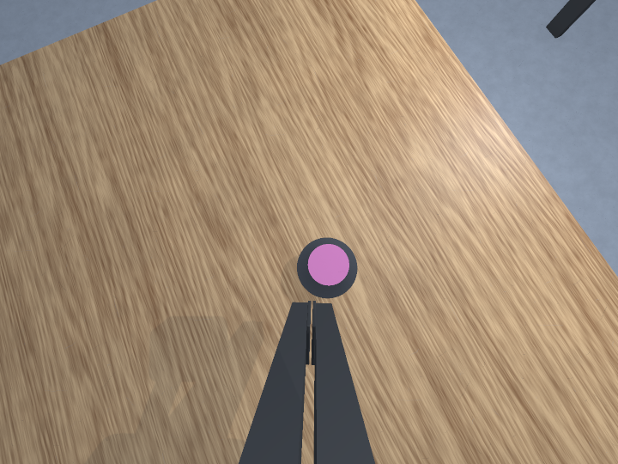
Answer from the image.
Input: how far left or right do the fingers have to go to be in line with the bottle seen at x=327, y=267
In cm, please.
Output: 1.0cm right
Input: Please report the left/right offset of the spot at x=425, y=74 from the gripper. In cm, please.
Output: 14.3cm right
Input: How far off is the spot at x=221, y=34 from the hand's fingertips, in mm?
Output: 419mm
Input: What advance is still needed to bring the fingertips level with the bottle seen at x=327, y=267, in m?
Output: 0.081m
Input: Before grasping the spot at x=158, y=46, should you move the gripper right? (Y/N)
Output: N
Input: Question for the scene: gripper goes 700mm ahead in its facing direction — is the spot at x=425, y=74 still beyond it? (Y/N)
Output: N
